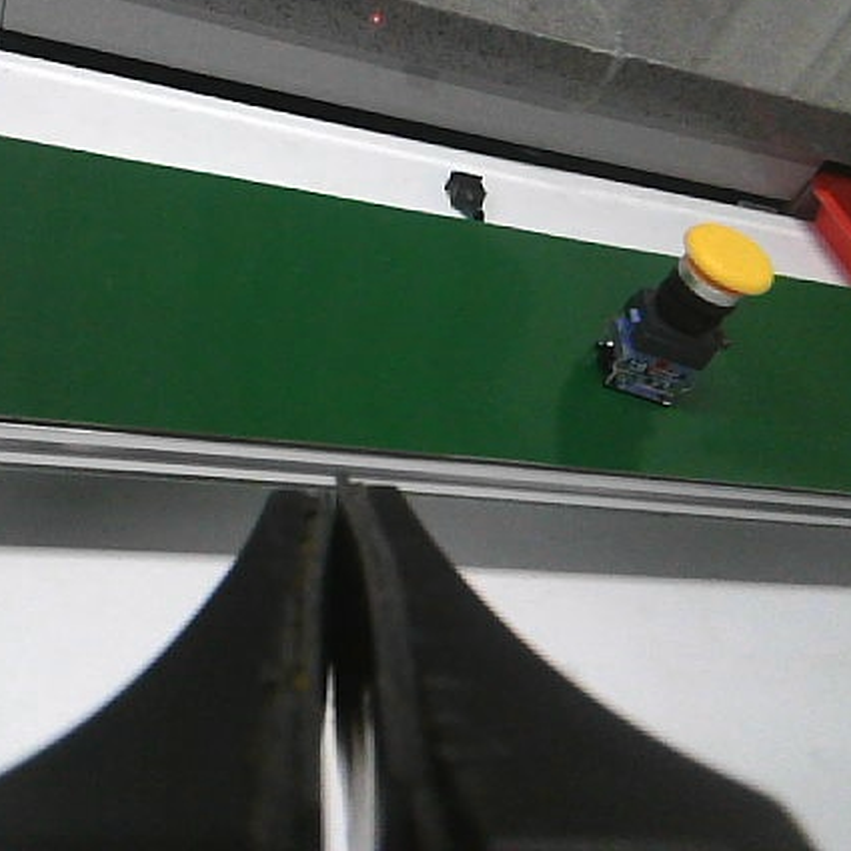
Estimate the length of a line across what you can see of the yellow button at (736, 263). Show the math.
True size ≈ 3.7 cm
Edges: (686, 238), (772, 281)
Apparent size = √((772 − 686)² + (281 − 238)²) = 96 px
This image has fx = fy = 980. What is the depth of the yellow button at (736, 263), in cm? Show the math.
Distance = focal length × true size ÷ apparent size = 980 × 3.7 ÷ 96 = 37.8 cm
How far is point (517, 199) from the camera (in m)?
0.655
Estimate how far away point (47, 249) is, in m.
0.375
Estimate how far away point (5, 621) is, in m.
0.341
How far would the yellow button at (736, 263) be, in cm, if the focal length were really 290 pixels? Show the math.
Distance = focal length × true size ÷ apparent size = 290 × 3.7 ÷ 96 = 11.2 cm
